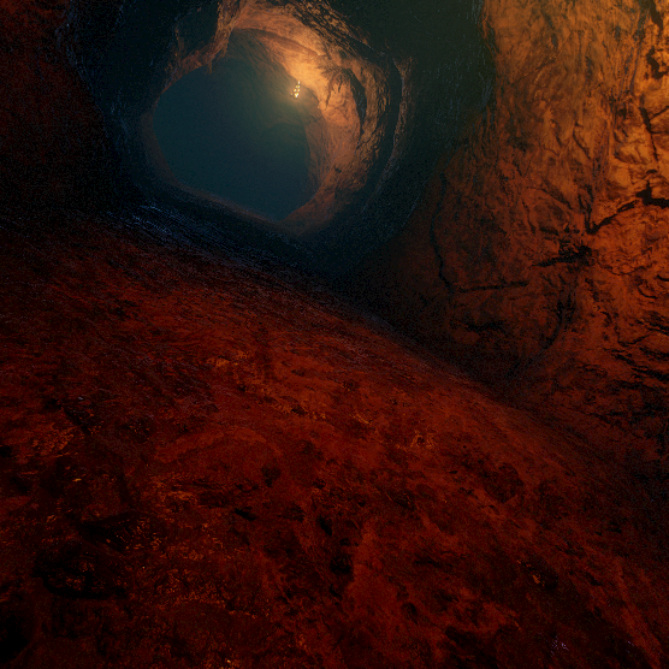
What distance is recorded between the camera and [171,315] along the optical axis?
8.34ft

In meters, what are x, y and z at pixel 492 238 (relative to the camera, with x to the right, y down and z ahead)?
(2.20, -1.32, 5.32)

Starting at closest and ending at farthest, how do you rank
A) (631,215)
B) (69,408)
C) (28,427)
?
1. (28,427)
2. (69,408)
3. (631,215)

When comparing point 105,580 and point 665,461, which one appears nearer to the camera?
point 105,580

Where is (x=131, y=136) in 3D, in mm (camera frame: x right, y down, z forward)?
(-3796, -3710, 7448)

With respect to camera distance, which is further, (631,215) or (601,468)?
(631,215)

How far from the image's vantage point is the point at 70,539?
3.22 ft

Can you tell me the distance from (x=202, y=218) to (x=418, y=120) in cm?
482

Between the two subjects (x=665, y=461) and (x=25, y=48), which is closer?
(x=665, y=461)

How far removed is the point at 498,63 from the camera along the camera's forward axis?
16.6 feet

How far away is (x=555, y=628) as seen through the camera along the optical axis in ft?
4.51

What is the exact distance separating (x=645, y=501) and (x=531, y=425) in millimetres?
875

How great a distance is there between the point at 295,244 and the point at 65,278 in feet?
20.1

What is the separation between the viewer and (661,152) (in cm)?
336

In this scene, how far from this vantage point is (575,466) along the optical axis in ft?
8.41

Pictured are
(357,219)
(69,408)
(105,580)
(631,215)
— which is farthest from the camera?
(357,219)

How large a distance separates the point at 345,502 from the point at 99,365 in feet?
4.03

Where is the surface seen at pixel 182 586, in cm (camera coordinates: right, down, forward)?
(-39, 65, 99)

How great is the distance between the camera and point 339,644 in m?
1.02

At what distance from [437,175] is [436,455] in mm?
5527

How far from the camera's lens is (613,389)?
340 centimetres

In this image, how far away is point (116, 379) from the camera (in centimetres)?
167

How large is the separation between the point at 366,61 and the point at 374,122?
1.28 metres
